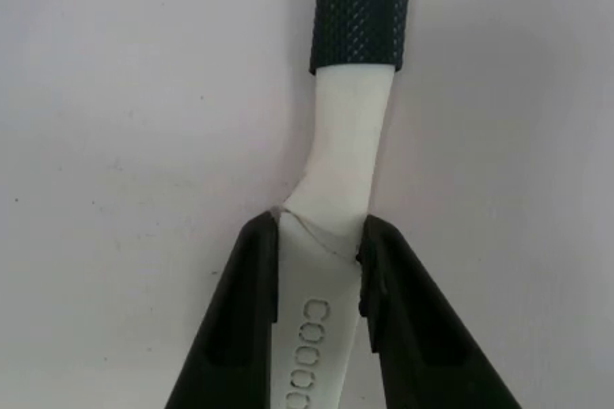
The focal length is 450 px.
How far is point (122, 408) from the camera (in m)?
0.121
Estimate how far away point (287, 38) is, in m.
0.101
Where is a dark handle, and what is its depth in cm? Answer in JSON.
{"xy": [359, 36], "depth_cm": 10.0}
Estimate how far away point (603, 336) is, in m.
0.128
